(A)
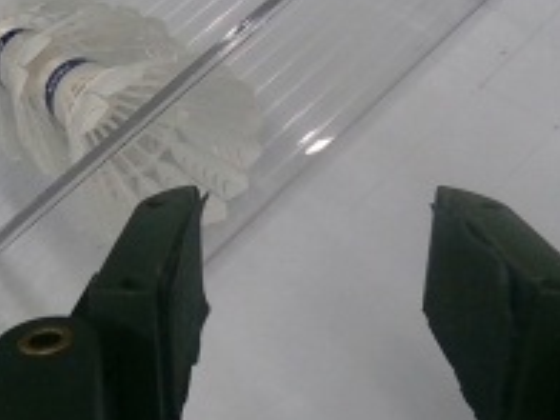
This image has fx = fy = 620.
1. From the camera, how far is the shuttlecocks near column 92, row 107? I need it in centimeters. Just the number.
17.7
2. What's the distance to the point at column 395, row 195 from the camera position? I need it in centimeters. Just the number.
20.7
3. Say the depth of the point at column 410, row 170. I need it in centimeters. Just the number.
21.1
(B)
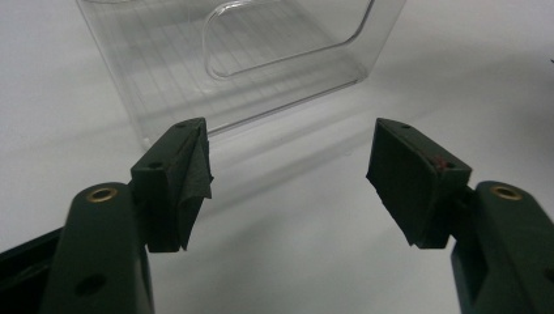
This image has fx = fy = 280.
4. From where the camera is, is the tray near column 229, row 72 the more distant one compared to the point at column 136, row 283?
yes
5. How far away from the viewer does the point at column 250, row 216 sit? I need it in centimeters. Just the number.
13.4
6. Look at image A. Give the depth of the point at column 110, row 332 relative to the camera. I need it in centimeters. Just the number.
7.4
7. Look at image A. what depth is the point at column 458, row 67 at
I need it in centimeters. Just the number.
22.9
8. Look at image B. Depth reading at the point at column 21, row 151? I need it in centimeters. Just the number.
13.5
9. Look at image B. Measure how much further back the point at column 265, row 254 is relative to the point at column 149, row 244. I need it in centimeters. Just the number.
4.7
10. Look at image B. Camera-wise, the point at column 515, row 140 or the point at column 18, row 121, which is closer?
point at column 18, row 121
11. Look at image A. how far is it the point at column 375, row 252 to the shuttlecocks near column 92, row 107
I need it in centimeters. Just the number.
9.7
